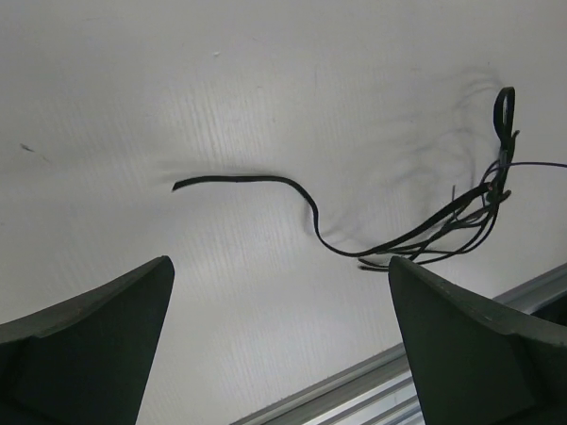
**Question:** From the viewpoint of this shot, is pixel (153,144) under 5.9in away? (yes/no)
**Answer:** No.

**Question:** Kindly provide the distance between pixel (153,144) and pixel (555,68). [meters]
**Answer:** My estimate is 0.399m.

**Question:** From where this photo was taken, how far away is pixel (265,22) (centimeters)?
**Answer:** I'd estimate 26.2cm.

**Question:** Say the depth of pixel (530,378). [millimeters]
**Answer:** Approximately 63mm.

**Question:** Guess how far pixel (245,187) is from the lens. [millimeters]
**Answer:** Maybe 284mm.

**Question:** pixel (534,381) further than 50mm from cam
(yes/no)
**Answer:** Yes.

